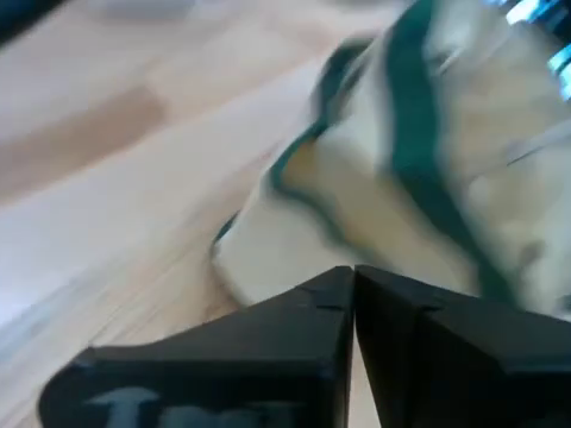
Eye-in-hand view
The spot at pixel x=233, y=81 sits 28.6 cm from the camera.
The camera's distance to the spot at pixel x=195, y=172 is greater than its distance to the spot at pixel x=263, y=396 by 20.5 cm.
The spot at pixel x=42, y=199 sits 19.4 cm from the camera.
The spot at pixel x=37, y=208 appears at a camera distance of 19.2 cm.
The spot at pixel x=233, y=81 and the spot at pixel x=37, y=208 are 15.5 cm apart.
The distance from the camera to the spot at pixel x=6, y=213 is 18.5 cm.
